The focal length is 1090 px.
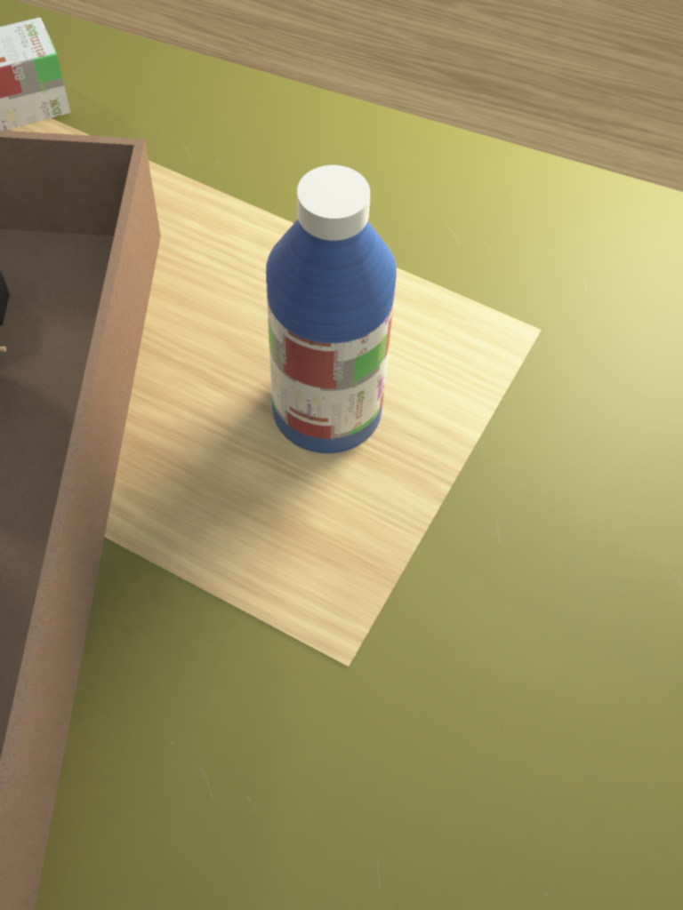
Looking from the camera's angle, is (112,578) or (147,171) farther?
(147,171)

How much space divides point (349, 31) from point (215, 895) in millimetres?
1942

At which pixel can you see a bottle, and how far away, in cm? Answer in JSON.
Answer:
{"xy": [329, 315], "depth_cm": 47.3}

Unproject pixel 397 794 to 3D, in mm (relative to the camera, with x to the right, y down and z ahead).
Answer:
(25, 150, 479)

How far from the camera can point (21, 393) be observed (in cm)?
58.0

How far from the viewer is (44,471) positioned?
0.555 m

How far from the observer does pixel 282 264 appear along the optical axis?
18.66 inches

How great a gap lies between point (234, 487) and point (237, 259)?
15.3cm

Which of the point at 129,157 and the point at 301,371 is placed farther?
the point at 129,157

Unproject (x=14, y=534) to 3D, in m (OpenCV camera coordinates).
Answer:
(-0.161, 0.039, 0.536)

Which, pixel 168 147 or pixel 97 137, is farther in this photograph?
pixel 168 147

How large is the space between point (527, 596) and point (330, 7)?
1884 mm

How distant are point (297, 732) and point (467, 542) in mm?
128

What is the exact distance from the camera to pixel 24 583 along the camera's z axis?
0.523 meters

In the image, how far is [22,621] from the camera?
0.512 metres

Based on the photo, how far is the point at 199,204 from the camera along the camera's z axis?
65.8 centimetres

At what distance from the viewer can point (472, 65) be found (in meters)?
2.073

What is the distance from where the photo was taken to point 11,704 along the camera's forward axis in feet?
1.613
